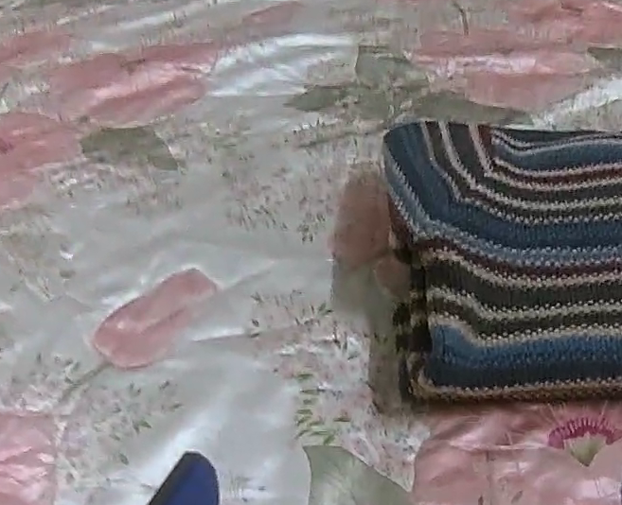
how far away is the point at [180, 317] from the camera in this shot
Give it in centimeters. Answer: From the viewpoint of this photo, the point at [180, 317] is 41.2cm away.
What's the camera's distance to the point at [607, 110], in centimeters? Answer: In this image, the depth of the point at [607, 110] is roughly 58.1cm.
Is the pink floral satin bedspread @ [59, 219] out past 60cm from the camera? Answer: no
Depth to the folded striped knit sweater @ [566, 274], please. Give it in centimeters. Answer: The estimated depth of the folded striped knit sweater @ [566, 274] from the camera is 36.5cm.
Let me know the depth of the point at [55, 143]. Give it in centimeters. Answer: In this image, the depth of the point at [55, 143] is roughly 57.1cm.
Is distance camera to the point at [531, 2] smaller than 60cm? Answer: no
